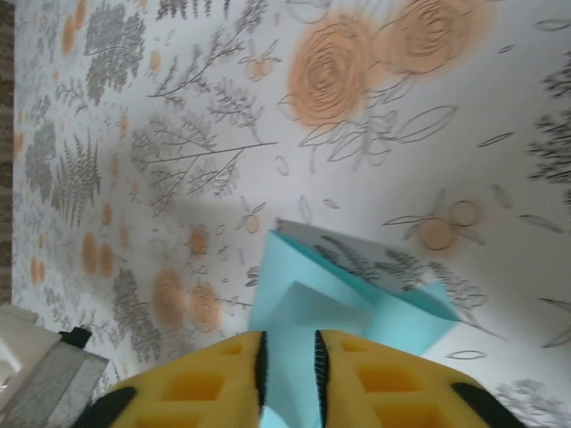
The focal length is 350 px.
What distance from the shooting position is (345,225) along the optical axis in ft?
0.45

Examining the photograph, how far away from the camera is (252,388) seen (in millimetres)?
63

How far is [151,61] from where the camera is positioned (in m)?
0.24

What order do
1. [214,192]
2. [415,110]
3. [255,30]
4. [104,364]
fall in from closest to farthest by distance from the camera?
[415,110] → [104,364] → [255,30] → [214,192]

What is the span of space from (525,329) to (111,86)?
1.065ft

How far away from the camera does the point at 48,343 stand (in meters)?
0.14

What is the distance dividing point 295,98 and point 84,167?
0.893ft

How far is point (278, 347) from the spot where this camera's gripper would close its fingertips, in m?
0.07

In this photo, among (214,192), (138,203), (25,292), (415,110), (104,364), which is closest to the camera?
(415,110)

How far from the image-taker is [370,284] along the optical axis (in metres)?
0.13

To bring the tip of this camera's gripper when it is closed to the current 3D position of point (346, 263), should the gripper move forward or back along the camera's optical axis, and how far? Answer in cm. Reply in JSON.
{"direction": "forward", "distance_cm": 4.4}

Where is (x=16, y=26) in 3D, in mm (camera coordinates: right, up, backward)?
(-428, 296, -544)

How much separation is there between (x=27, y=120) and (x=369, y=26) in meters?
0.55

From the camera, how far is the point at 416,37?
4.66 inches

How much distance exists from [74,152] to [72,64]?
94mm

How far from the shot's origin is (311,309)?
0.14 meters

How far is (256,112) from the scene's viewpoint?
0.17 meters

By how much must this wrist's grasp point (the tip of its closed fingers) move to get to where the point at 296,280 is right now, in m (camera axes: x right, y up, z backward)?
(0.002, 0.007, -0.055)

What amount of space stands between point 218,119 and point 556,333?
172mm

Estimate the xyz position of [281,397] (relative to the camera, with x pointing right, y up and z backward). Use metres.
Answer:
(-0.003, -0.083, -0.157)

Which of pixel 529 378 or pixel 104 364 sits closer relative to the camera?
pixel 529 378

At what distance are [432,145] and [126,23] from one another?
0.27m

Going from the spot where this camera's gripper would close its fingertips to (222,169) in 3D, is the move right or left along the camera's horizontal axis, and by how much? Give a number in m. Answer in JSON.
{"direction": "left", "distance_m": 0.037}

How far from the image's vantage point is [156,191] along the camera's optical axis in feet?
0.79

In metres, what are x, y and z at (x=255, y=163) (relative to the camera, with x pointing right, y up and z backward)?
(-0.016, 0.025, -0.173)

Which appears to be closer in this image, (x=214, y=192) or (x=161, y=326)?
(x=214, y=192)

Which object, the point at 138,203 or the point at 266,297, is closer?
the point at 266,297
